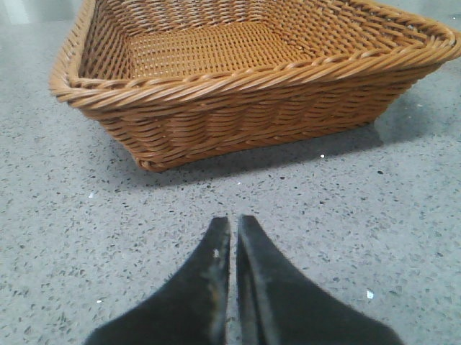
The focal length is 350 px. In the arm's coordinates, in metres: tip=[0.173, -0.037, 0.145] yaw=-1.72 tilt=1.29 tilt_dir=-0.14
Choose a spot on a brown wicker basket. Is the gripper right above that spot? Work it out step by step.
Brown wicker basket: pixel (245, 80)
Spot straight below the gripper: (229, 322)
Offset right in the image ≈ 0.007 m
Offset up in the image ≈ 0.087 m
Image right, in the arm's axes = (cos(yaw), sin(yaw)) = (cos(-1.72), sin(-1.72)) = (-0.149, -0.989)
Image up, in the arm's axes = (-sin(yaw), cos(yaw)) = (0.989, -0.149)
Move = offset right * image right + offset up * image up = 0.007 * (-0.149, -0.989) + 0.087 * (0.989, -0.149) = (0.085, -0.020) m
New position = tip + move = (0.173, -0.037) + (0.085, -0.020) = (0.258, -0.057) m
Distance to move = sqrt(0.085^2 + (-0.020)^2) = 0.087 m
Lined up (within 0.02 m)? 0.087 >= 0.02, so no
